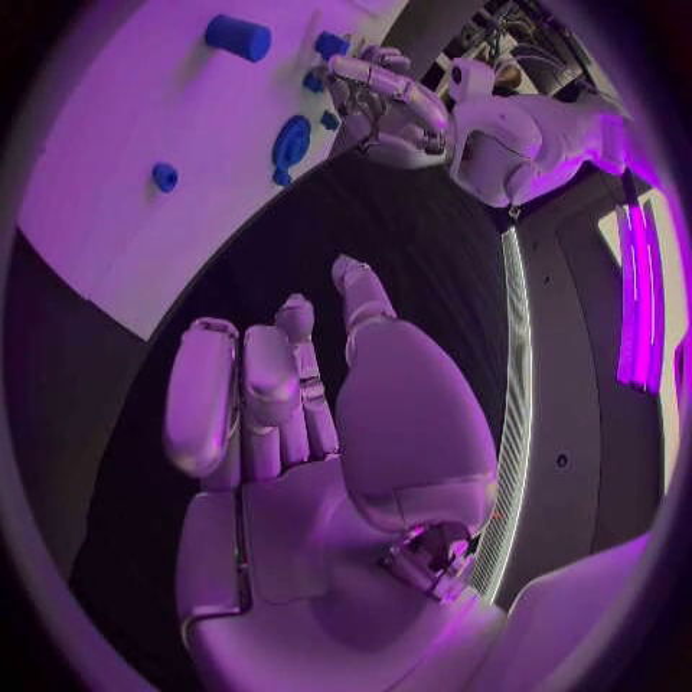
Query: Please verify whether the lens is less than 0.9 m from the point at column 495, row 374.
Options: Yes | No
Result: No
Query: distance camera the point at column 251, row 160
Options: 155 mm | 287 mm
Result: 155 mm
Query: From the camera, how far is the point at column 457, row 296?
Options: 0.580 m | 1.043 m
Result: 1.043 m
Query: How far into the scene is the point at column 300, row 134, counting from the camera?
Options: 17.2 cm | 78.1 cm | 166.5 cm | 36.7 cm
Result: 17.2 cm
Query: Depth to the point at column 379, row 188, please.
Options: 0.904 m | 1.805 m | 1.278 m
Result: 0.904 m
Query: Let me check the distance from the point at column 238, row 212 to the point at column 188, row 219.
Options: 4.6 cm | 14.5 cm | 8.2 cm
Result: 8.2 cm
